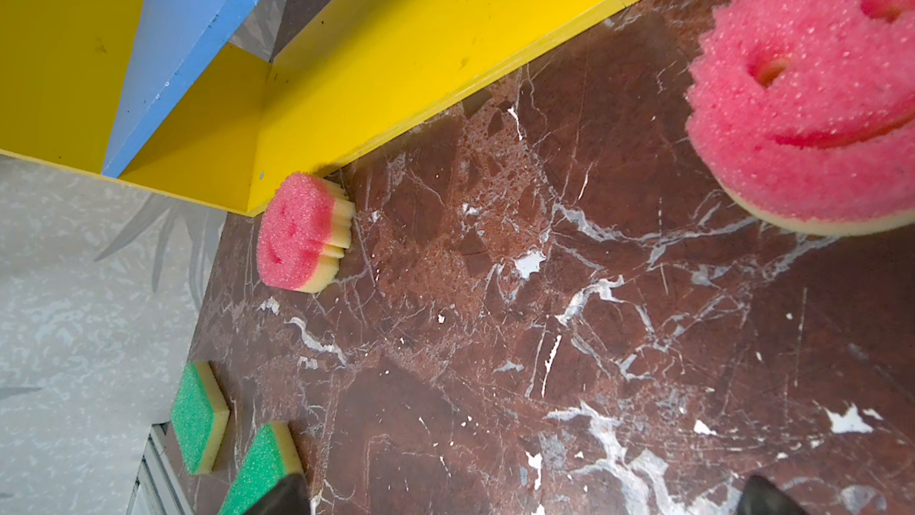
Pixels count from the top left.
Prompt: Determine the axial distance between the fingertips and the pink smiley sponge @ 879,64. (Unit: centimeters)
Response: About 8.1 centimeters, forward only.

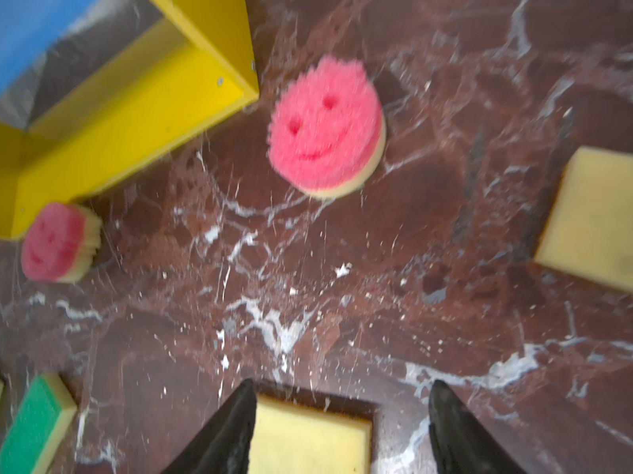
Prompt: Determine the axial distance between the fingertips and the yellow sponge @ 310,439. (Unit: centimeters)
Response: About 5.1 centimeters, forward only.

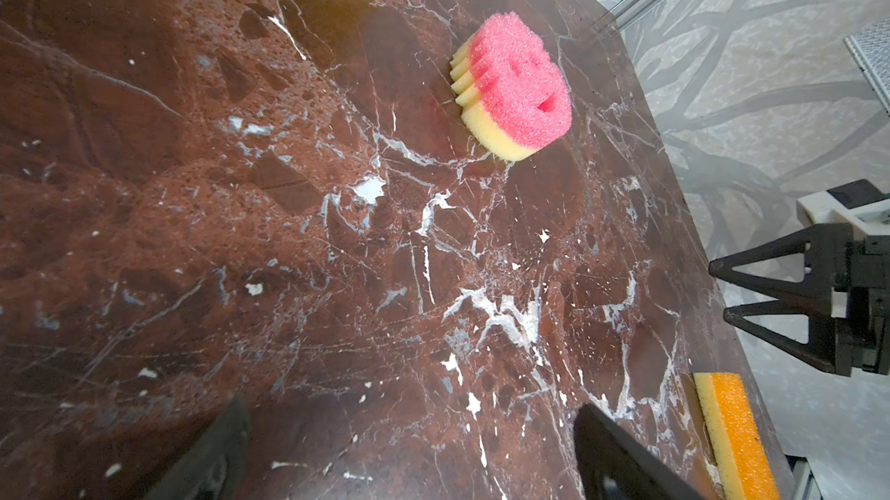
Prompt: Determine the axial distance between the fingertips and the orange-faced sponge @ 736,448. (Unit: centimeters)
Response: About 13.7 centimeters, forward only.

